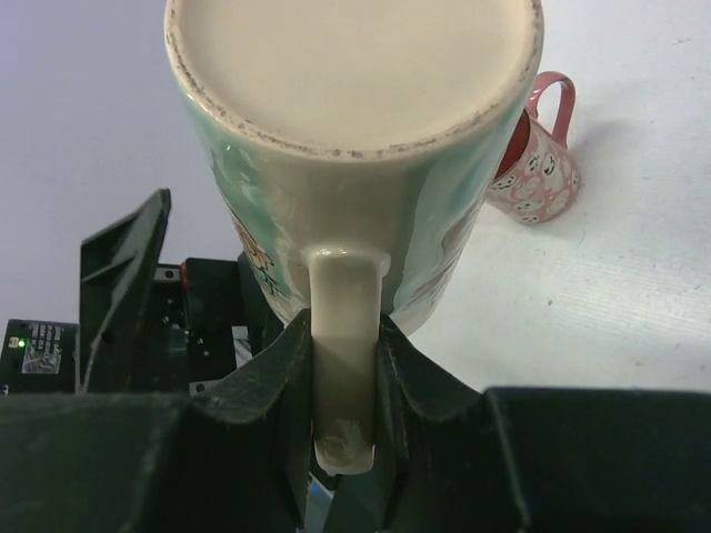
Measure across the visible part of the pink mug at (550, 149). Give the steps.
Actual span ≈ 12.9 cm
Edge pixels: (519, 221), (575, 93)
Apparent span = √((575 - 519)² + (221 - 93)²) = 140 px
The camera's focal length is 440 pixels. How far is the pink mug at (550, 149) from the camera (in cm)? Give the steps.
Depth = focal length · actual span / apparent span = 440 · 12.9 / 140 = 40.5 cm
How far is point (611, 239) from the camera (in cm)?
40.9
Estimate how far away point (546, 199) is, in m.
0.42
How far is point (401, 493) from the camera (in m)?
0.08
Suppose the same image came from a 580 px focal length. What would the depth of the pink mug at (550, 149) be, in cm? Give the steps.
Depth = focal length · actual span / apparent span = 580 · 12.9 / 140 = 53.4 cm
